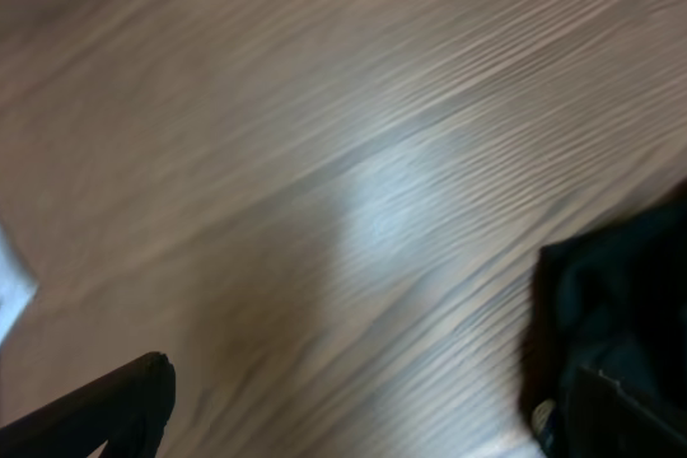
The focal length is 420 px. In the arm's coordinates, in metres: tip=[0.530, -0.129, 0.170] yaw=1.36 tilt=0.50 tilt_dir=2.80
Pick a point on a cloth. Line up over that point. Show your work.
Cloth: at (0, 285)
Going straight down, the gripper lands at: (353, 291)
Error right in the picture ≈ -0.208 m
Error up in the picture ≈ 0.003 m
Picture right, in the arm's axes = (cos(yaw), sin(yaw)) = (cos(1.36), sin(1.36)) = (0.209, 0.978)
Picture up, in the arm's axes = (-sin(yaw), cos(yaw)) = (-0.978, 0.209)
Move = error right × picture right + error up × picture up = -0.208 × (0.209, 0.978) + 0.003 × (-0.978, 0.209) = (-0.046, -0.203) m
New position = tip + move = (0.530, -0.129) + (-0.046, -0.203) = (0.484, -0.332) m
Distance to move = √((-0.046)² + (-0.203)²) = 0.208 m
Already lined up (within 0.02 m)? 0.208 ≥ 0.02, so no
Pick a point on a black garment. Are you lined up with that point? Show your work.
Black garment: at (659, 285)
Going straight down, the gripper lands at: (353, 291)
Error right in the picture ≈ 0.165 m
Error up in the picture ≈ 0.010 m
Picture right, in the arm's axes = (cos(yaw), sin(yaw)) = (cos(1.36), sin(1.36)) = (0.209, 0.978)
Picture up, in the arm's axes = (-sin(yaw), cos(yaw)) = (-0.978, 0.209)
Move = error right × picture right + error up × picture up = 0.165 × (0.209, 0.978) + 0.010 × (-0.978, 0.209) = (0.025, 0.163) m
New position = tip + move = (0.530, -0.129) + (0.025, 0.163) = (0.555, 0.034) m
Distance to move = √(0.025² + 0.163²) = 0.165 m
Lined up (within 0.02 m)? 0.165 ≥ 0.02, so no
